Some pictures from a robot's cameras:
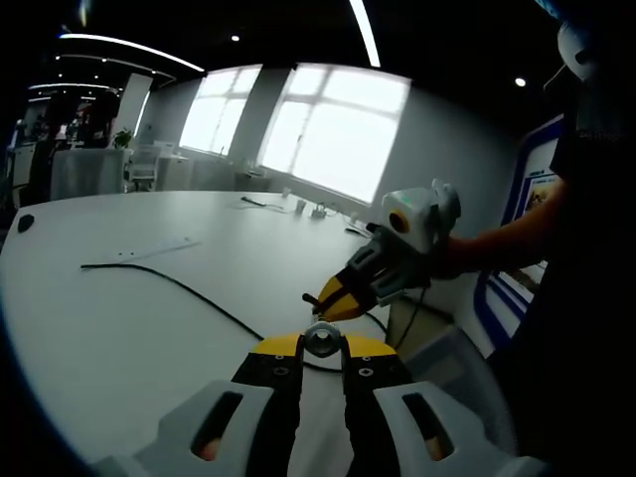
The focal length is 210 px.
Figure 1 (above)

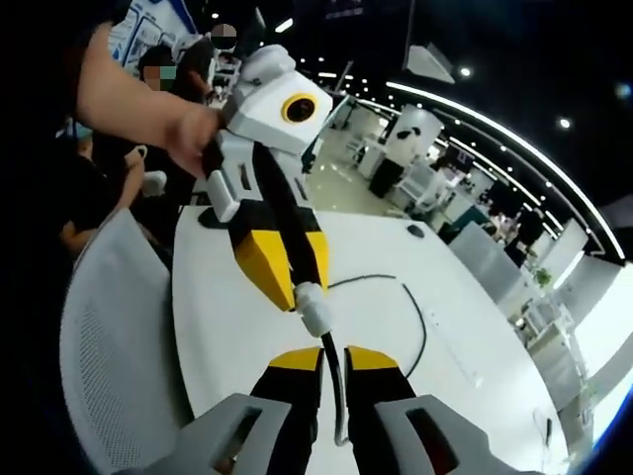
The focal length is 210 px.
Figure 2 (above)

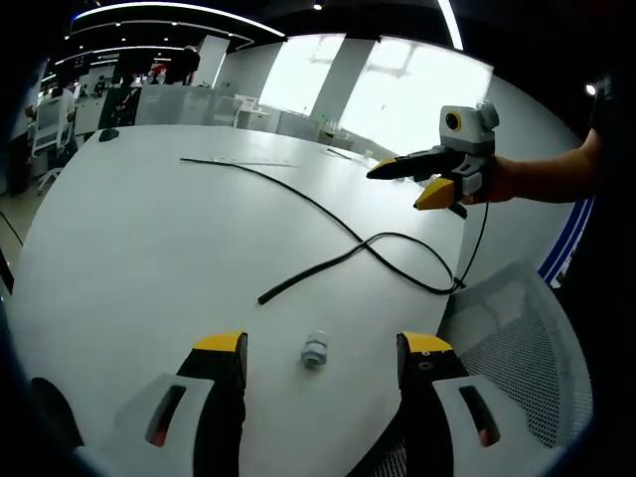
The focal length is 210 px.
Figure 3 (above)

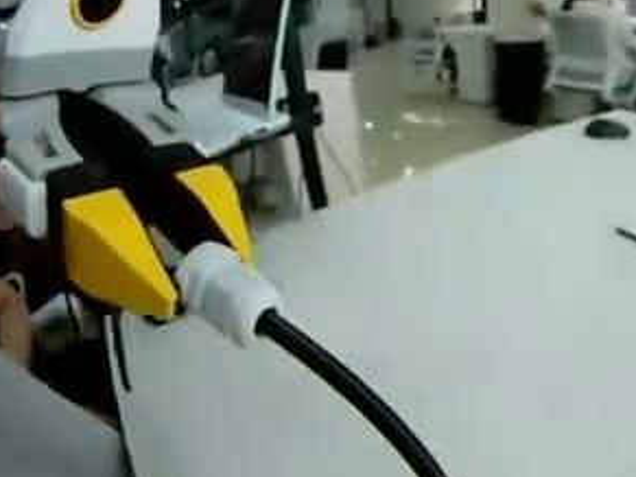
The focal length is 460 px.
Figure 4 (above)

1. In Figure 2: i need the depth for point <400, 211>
332 centimetres
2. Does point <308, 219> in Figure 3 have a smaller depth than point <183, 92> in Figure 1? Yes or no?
Yes
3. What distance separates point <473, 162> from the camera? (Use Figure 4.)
76 centimetres
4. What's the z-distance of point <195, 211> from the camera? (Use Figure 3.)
28 centimetres
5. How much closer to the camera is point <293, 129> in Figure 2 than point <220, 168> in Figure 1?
166 centimetres
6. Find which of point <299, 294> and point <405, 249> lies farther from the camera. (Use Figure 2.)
Point <405, 249>
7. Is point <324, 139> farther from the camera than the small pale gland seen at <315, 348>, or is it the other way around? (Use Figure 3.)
Point <324, 139>
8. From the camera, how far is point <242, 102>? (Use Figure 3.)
273 centimetres
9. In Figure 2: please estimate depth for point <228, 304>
33 centimetres
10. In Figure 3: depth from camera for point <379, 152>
255 centimetres
